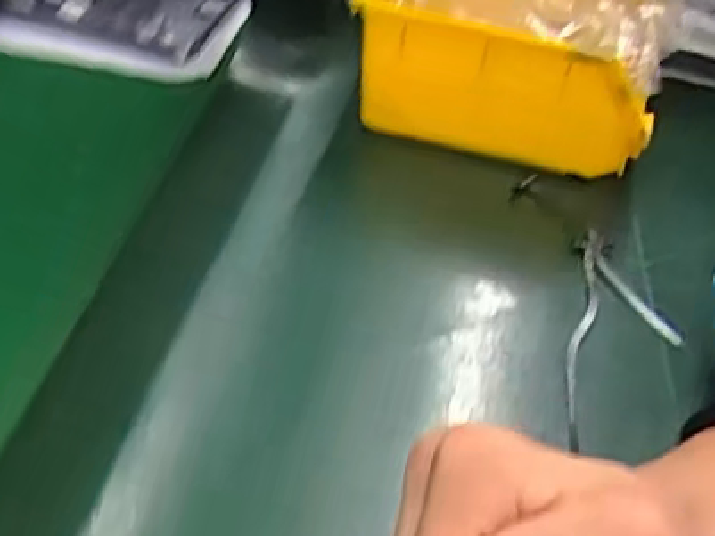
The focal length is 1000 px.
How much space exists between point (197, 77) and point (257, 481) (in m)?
0.209

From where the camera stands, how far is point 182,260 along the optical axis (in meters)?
0.506

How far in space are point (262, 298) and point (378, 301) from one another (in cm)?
5.2

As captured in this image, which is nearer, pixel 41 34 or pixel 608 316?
pixel 608 316

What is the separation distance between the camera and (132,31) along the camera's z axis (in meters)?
0.528

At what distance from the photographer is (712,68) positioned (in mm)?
516

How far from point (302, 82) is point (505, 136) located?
4.18 inches

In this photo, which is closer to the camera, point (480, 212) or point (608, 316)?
point (608, 316)

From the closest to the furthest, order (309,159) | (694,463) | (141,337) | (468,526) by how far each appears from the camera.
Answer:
(468,526) → (694,463) → (309,159) → (141,337)

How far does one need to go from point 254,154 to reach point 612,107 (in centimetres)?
17.0

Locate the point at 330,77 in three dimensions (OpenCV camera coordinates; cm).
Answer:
(-1.3, -9.5, 50.6)

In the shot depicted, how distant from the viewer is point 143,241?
49.8 cm

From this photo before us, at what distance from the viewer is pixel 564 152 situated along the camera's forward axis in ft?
1.523

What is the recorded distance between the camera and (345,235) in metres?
0.444

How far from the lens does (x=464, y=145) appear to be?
474 mm

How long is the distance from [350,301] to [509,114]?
0.110m

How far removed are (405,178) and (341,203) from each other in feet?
0.126

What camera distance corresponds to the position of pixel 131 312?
19.93 inches

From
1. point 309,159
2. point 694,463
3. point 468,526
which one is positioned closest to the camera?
point 468,526

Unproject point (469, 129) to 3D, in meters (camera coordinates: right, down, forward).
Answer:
(0.052, -0.064, 0.463)

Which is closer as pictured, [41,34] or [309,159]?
[309,159]

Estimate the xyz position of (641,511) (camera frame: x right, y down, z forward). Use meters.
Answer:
(0.069, 0.059, 0.239)

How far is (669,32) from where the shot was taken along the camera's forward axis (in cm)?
48.0
